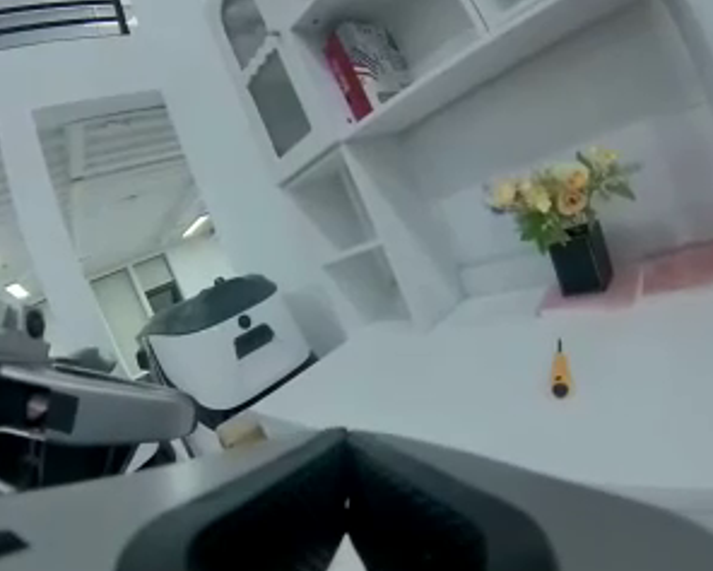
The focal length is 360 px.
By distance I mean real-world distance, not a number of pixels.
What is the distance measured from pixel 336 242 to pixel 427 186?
324 mm

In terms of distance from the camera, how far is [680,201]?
583 mm

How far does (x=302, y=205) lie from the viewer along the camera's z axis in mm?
1055

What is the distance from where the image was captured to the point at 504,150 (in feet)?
2.644

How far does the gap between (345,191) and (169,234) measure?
152.91 inches

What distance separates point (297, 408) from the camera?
778 mm

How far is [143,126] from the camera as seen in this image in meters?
2.493

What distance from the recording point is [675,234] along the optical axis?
2.009 feet

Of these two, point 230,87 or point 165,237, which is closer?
point 230,87

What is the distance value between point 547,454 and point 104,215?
190.19 inches

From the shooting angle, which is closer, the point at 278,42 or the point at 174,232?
the point at 278,42

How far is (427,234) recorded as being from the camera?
96.4cm

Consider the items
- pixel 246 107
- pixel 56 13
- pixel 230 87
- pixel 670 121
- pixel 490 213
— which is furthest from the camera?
pixel 56 13

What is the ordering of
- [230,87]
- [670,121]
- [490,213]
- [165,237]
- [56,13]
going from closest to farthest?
[670,121], [490,213], [230,87], [56,13], [165,237]

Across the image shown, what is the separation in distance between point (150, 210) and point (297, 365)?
3.714 m

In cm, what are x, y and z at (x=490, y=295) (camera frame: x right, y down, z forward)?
(36.0, 2.9, 94.9)

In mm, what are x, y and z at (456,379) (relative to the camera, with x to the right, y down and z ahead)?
(174, 165, 618)

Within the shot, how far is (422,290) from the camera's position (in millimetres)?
913

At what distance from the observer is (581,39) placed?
23.07 inches

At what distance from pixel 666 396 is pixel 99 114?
2.694 m

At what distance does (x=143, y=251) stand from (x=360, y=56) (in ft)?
13.713

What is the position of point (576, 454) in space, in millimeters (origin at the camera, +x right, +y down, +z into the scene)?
(234, 183, 340)

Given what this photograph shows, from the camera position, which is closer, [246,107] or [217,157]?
[246,107]
